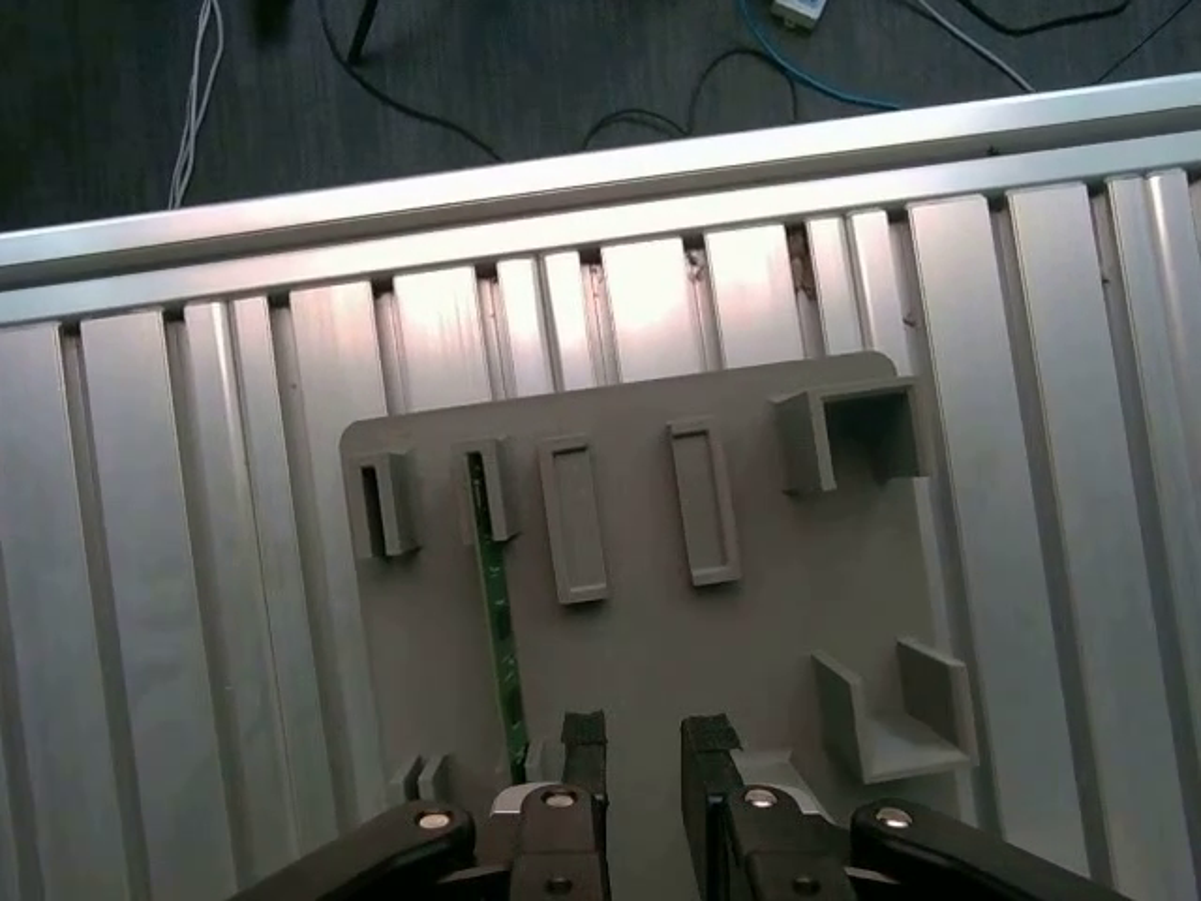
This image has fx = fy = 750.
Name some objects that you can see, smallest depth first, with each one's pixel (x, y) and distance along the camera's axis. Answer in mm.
1. green circuit board: [490, 558], 255 mm
2. white cable: [197, 104], 1120 mm
3. black cable: [642, 117], 1122 mm

